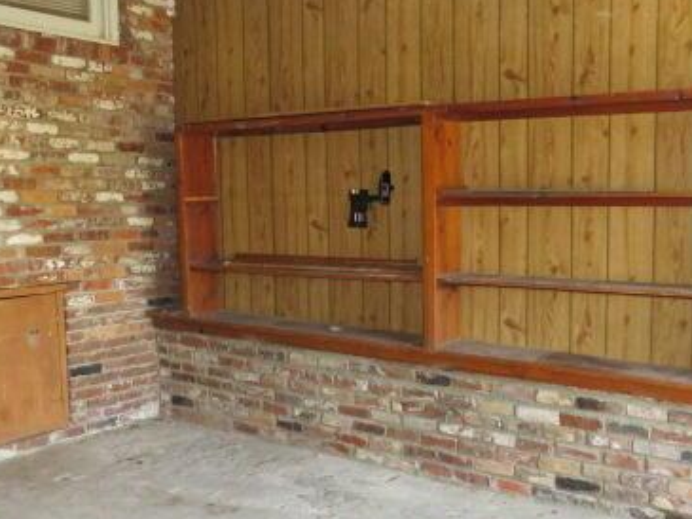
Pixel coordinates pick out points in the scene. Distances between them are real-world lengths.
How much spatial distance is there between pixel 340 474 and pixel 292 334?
0.81 m

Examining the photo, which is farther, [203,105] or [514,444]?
[203,105]

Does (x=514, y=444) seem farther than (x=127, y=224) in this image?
No

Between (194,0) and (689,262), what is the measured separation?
3.31 m

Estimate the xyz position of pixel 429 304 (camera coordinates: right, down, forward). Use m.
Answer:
(0.40, 0.21, 3.90)

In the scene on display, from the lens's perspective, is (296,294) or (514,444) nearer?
(514,444)

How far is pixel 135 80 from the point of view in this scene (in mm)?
5062

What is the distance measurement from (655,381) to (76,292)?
3180 millimetres

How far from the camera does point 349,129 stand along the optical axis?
4.47 metres

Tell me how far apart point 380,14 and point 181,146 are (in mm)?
1408

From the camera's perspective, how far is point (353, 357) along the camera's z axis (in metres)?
4.23

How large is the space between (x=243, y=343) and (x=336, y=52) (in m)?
1.69

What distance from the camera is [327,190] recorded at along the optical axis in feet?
15.2

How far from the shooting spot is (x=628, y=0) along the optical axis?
352 centimetres

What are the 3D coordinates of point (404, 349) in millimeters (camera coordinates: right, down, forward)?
(288, 440, 3995)

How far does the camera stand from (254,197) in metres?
4.97

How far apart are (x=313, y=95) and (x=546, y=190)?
4.95ft

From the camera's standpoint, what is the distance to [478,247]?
4078 millimetres

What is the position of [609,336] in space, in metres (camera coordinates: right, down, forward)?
(1.21, 0.35, 3.68)

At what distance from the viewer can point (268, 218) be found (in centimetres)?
492

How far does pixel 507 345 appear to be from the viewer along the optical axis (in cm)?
399
